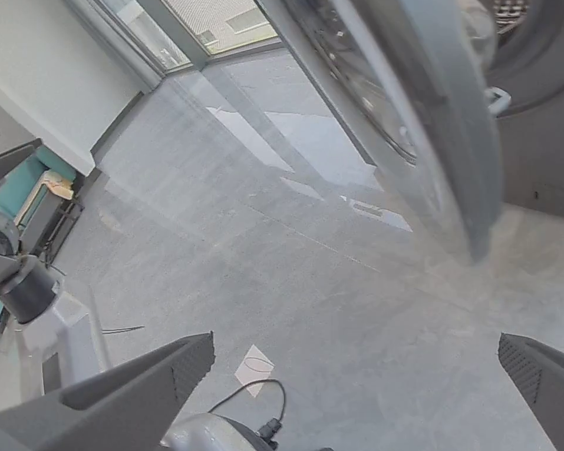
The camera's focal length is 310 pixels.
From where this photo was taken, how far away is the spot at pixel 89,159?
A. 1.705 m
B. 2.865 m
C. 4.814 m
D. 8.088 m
B
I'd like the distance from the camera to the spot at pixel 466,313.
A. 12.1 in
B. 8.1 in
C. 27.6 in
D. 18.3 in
D
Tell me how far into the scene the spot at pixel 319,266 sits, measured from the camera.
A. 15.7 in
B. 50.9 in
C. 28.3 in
C
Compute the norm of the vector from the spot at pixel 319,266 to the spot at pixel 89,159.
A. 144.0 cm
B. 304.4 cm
B
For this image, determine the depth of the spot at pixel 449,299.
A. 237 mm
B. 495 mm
B
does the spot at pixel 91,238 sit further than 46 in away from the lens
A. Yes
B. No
A
